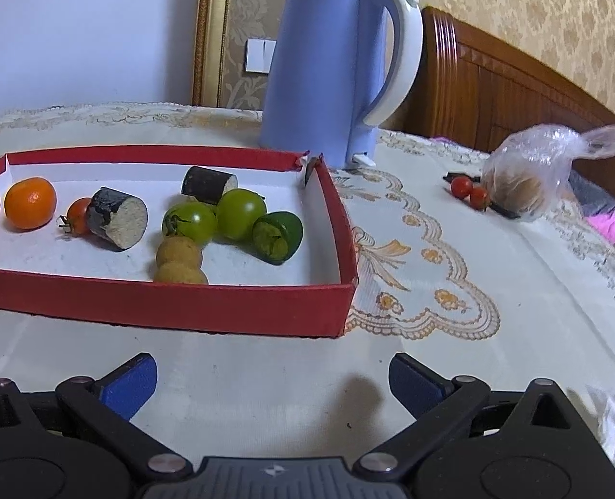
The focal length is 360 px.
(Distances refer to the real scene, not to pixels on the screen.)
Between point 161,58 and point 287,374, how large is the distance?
97.5 centimetres

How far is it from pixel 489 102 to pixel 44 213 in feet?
3.99

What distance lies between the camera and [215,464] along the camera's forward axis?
5.3cm

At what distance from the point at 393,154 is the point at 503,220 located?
0.658ft

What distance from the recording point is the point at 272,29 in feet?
2.63

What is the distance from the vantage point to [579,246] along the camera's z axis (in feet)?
1.23

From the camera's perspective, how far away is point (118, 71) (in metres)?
0.81

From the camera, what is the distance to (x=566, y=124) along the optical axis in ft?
3.80

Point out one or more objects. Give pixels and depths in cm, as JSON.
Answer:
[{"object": "blue kettle", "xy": [326, 70], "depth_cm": 36.0}, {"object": "plastic bag", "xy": [534, 176], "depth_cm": 34.6}, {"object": "shallow red tray", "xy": [162, 304], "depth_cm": 15.5}]

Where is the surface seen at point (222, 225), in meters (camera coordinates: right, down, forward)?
(-0.057, -0.017, 0.238)

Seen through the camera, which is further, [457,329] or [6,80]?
[6,80]

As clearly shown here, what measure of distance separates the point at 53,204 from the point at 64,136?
0.28 metres

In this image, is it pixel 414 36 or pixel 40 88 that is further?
pixel 40 88

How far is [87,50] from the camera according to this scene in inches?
29.43

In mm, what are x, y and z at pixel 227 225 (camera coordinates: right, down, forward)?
(-53, -16, 236)

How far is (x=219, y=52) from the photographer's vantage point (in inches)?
30.99

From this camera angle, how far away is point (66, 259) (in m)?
0.20

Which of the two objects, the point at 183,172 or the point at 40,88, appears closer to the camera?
the point at 183,172
